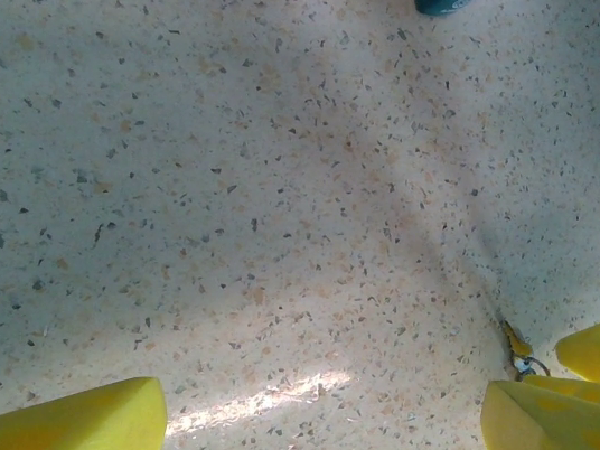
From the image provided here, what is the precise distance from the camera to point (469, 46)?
19.0 centimetres

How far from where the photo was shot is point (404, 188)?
0.176m

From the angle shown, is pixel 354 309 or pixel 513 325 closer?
pixel 354 309

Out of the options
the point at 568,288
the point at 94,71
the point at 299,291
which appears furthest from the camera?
the point at 568,288

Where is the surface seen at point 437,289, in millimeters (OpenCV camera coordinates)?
(59, 28, 185)

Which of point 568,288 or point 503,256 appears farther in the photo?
point 568,288

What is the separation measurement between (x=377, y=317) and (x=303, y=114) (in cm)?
8.3

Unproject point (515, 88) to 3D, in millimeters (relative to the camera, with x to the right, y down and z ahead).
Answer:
(101, -64, 202)

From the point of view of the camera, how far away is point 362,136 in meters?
0.167

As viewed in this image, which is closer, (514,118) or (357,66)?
(357,66)

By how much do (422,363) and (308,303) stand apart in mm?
63

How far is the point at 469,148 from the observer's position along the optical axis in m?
0.191

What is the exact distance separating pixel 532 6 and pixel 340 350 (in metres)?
0.185

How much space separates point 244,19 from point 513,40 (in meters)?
0.131

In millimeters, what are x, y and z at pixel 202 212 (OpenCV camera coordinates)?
(-32, -4, 142)

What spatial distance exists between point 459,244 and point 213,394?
12.0cm

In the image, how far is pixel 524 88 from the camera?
0.673 feet

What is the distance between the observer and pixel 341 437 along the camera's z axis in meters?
0.167

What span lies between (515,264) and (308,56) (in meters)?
0.138

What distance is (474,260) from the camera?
0.194 metres

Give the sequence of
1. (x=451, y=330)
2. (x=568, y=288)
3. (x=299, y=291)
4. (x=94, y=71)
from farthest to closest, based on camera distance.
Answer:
(x=568, y=288), (x=451, y=330), (x=299, y=291), (x=94, y=71)

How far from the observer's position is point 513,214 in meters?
0.204

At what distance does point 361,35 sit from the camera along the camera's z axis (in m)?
0.166
